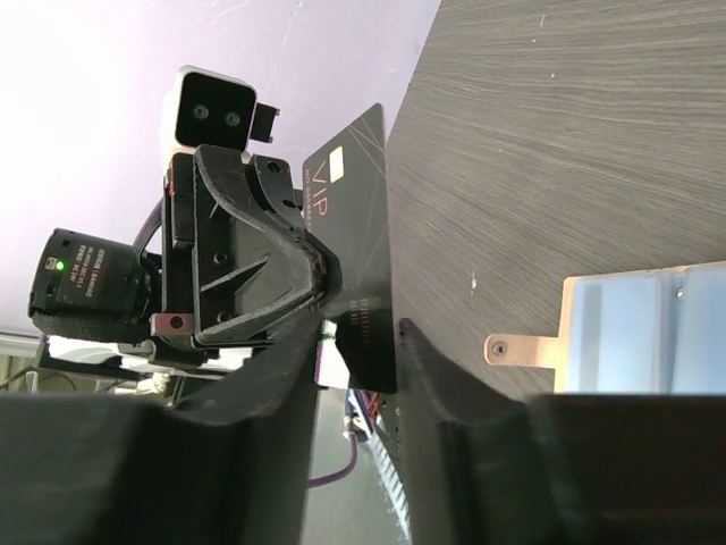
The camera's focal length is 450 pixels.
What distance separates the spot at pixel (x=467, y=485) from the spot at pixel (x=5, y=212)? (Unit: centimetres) Roughly 75.8 cm.
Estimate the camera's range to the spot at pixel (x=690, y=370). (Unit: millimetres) Looks like 220 mm.
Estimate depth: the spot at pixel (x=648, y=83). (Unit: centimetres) Around 28.6 cm.
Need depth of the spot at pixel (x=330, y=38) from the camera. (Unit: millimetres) Roughly 617 mm.
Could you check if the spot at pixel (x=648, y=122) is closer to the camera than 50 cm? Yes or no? yes
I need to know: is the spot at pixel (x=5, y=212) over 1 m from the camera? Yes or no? no
